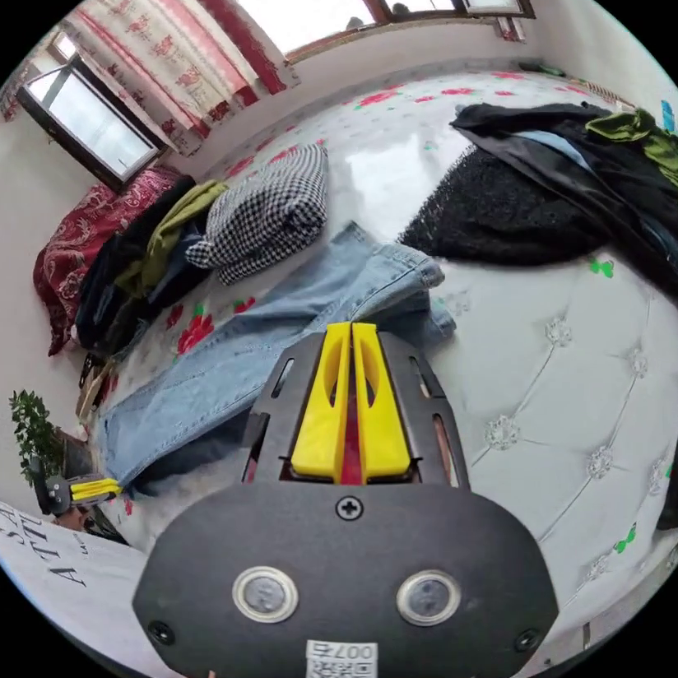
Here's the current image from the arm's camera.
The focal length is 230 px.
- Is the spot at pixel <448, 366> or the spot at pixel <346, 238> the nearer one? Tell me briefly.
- The spot at pixel <448, 366>, it seems.
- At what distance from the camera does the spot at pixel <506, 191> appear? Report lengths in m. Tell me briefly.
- The camera is 0.251 meters from the spot at pixel <506, 191>.
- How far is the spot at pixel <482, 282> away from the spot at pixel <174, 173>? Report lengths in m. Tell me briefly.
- Looks like 1.882 meters.
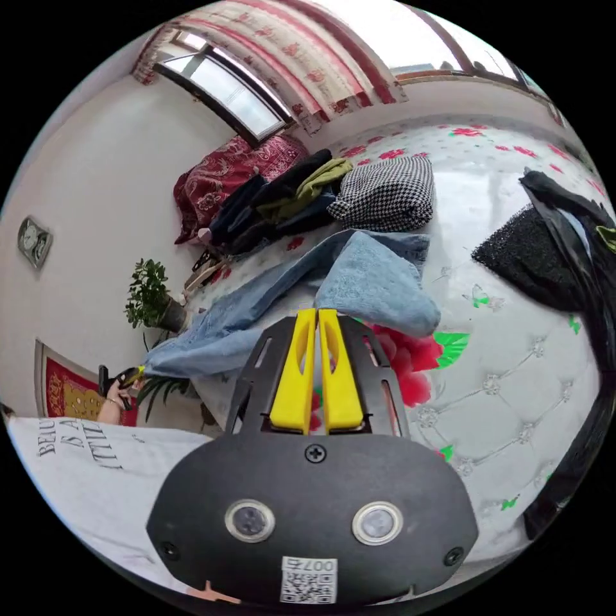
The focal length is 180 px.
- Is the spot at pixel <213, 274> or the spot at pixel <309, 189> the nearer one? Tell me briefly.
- The spot at pixel <309, 189>, it seems.
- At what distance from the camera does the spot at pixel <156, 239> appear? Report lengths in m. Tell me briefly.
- The camera is 1.036 meters from the spot at pixel <156, 239>.
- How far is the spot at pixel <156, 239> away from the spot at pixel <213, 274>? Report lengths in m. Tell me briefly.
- Looks like 0.660 meters.
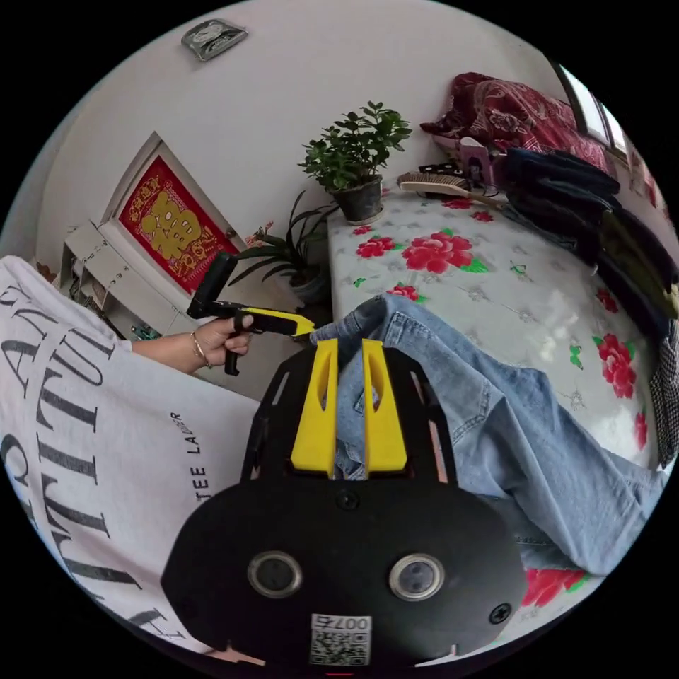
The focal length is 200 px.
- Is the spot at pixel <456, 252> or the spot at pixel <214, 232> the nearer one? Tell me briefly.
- The spot at pixel <456, 252>, it seems.
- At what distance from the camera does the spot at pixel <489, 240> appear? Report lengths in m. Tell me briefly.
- The camera is 0.418 meters from the spot at pixel <489, 240>.
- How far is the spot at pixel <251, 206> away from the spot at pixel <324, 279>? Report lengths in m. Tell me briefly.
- Looks like 0.643 meters.
